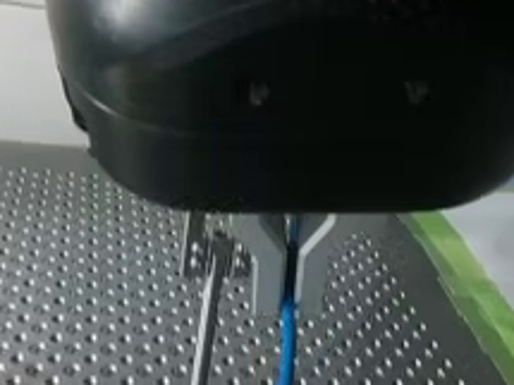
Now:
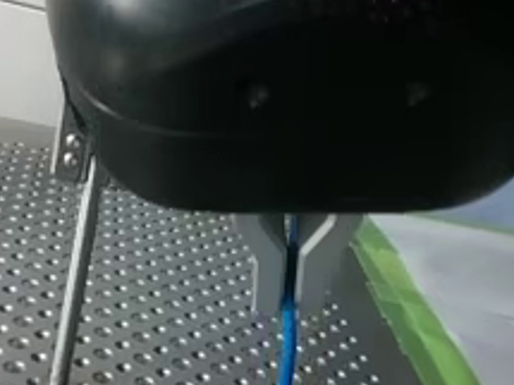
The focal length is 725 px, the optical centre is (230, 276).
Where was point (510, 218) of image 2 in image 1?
out of view
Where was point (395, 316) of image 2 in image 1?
[470, 312]
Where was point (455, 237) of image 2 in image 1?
out of view
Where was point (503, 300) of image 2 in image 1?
out of view
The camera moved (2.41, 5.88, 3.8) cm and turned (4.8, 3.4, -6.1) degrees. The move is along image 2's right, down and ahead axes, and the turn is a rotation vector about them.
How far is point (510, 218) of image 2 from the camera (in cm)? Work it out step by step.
Same point in image 1: out of view, so can't triangulate
Depth: about 87.5 cm
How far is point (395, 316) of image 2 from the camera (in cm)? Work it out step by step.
Same point in image 1: (470, 312)
Lens distortion: small
Corrected for the turn = (470, 312) rotated by (-4.8, -3.4, 6.1) degrees = (417, 395)
Disparity in y = 395 - 316 = 79 px
Pixels from centre = 395 - 276 = 119 px
Depth = (focal length * move down - pixels from centre * move ahead) / disparity = (725 * 5.88 - 119 * 3.8) / 79 = (4263 - 452.2) / 79 = 3810.8 / 79 = 48.2 cm
